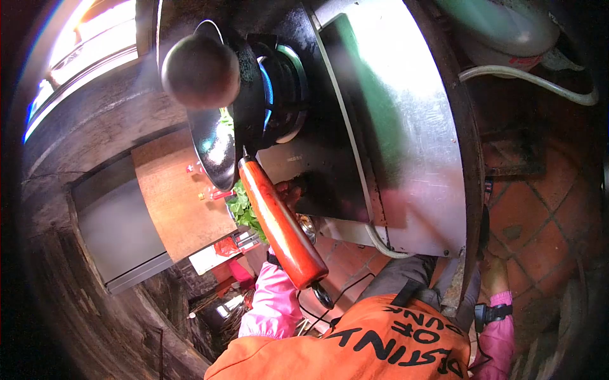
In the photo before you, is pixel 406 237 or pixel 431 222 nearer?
pixel 431 222

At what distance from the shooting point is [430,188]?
1.033 ft

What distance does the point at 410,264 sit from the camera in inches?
21.54

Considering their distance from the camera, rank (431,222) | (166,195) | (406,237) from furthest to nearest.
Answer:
(166,195), (406,237), (431,222)

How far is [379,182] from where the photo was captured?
0.401 meters

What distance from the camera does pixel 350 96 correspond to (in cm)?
37.3

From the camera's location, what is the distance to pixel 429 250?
0.364m

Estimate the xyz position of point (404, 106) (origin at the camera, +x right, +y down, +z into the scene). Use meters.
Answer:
(0.148, -0.148, 0.292)

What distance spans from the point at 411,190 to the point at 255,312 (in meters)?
0.387

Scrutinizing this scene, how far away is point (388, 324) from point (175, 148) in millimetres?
1100

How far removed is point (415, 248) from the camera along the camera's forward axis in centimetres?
39.2

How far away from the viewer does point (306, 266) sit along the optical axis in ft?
0.475

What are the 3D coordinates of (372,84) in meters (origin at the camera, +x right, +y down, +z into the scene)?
(0.100, -0.203, 0.315)

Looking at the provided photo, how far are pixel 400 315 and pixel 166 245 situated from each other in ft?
3.356

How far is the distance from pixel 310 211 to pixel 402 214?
0.254 metres

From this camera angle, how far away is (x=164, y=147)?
746mm

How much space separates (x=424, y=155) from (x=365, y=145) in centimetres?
13.0

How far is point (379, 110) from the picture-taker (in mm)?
334

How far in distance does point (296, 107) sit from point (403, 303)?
50.8 cm

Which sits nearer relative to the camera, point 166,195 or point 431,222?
point 431,222

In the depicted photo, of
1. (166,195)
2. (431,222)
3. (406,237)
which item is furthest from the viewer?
(166,195)

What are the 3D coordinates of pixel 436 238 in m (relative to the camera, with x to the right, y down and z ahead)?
(0.241, 0.095, 0.339)
